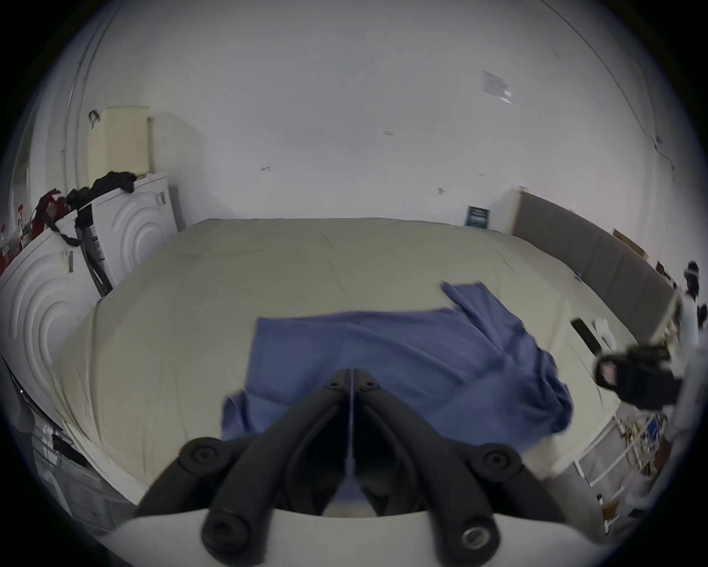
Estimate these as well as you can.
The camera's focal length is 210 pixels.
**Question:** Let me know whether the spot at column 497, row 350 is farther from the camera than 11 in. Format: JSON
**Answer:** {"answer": true}

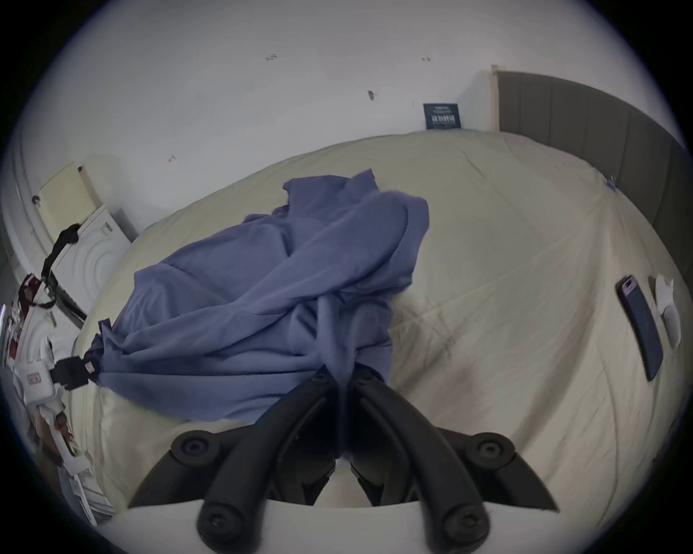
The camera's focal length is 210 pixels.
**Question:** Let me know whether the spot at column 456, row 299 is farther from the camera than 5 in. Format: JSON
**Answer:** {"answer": true}

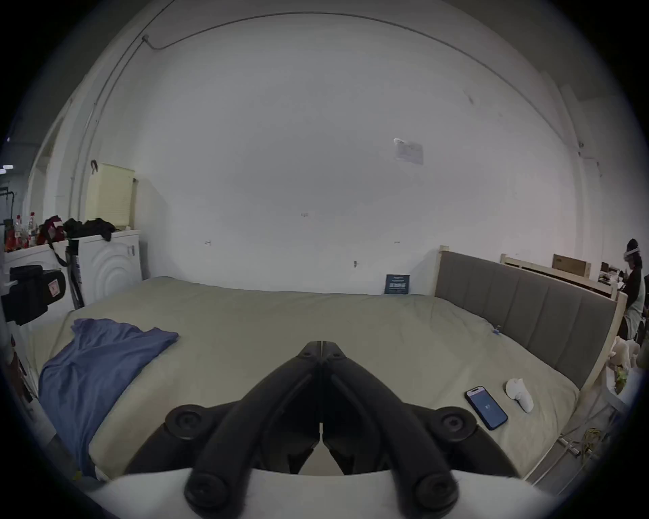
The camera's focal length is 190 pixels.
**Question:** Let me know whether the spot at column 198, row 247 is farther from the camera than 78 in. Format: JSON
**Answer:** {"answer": false}

